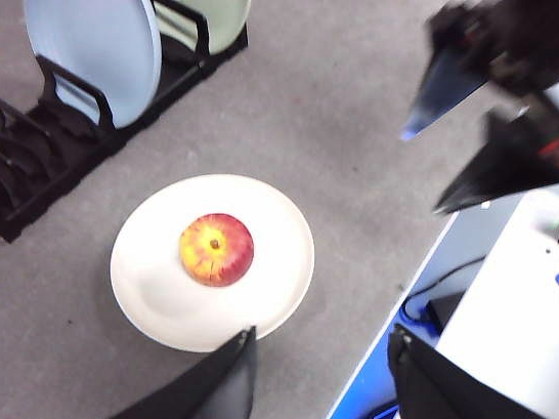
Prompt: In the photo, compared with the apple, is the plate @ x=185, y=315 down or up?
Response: Down.

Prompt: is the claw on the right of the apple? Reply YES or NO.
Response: YES.

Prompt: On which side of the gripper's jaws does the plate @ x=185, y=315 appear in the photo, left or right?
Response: Left.

